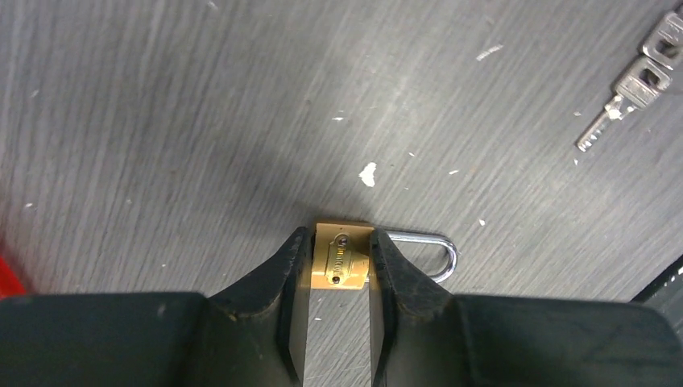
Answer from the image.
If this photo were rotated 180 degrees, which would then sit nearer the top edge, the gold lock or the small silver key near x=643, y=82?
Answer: the gold lock
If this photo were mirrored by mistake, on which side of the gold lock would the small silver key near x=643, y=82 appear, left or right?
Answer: left
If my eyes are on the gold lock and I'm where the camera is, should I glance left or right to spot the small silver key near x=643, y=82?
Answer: right
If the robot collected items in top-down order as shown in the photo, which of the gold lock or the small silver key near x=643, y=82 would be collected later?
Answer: the gold lock
